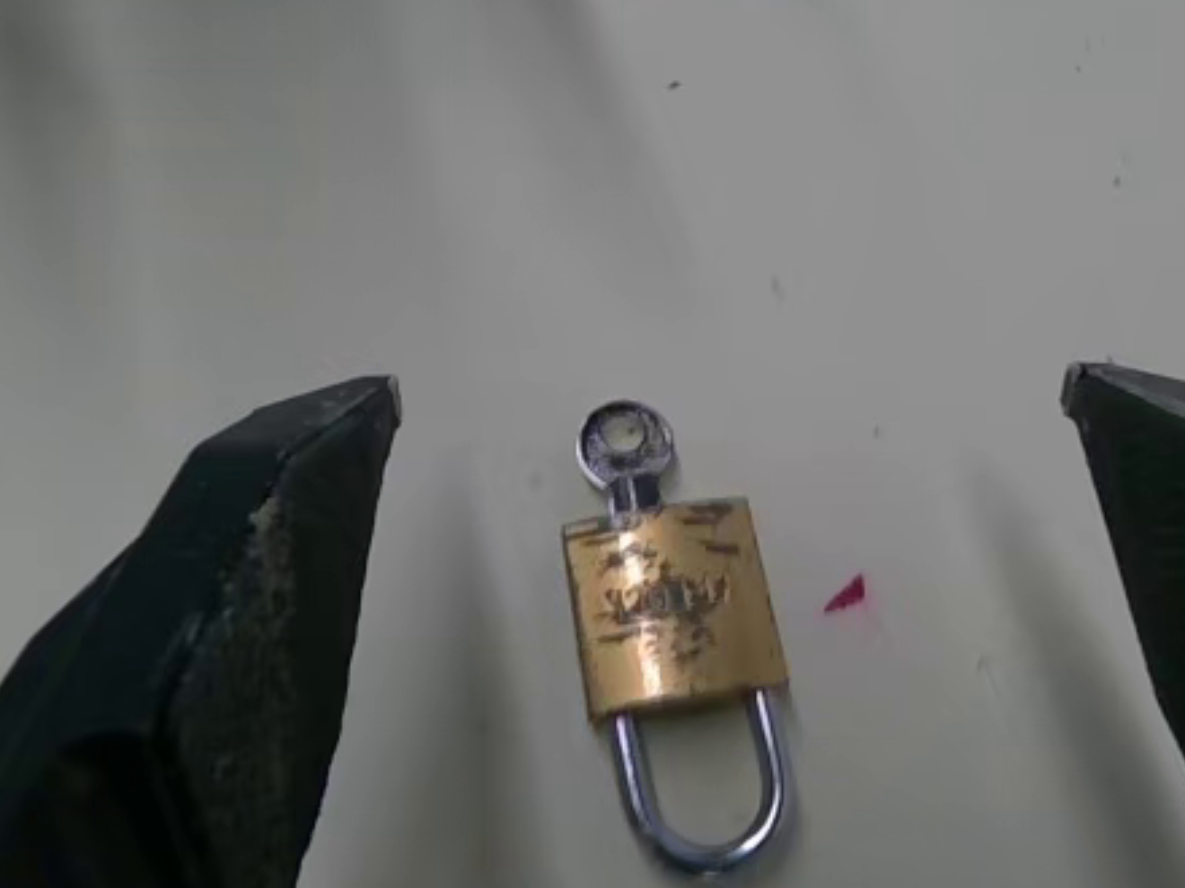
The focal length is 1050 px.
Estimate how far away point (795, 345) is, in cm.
15.5
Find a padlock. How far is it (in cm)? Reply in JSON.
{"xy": [669, 579], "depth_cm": 12.9}
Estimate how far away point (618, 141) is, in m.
0.169
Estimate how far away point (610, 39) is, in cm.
17.9
